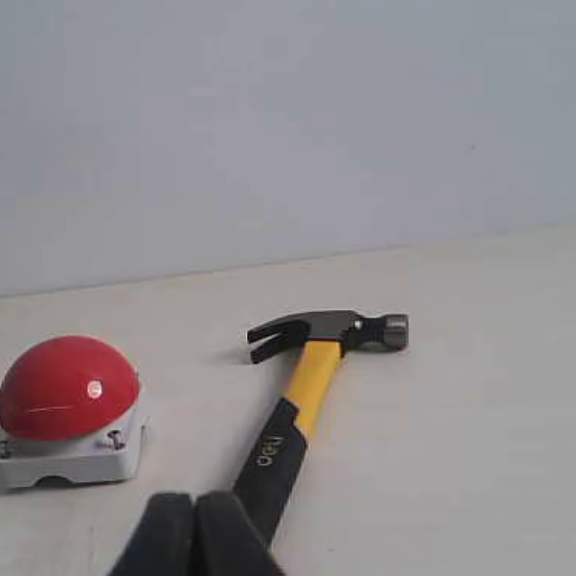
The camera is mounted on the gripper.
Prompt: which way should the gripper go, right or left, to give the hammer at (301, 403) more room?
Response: Left.

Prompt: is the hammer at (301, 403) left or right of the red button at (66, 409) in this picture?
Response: Right.

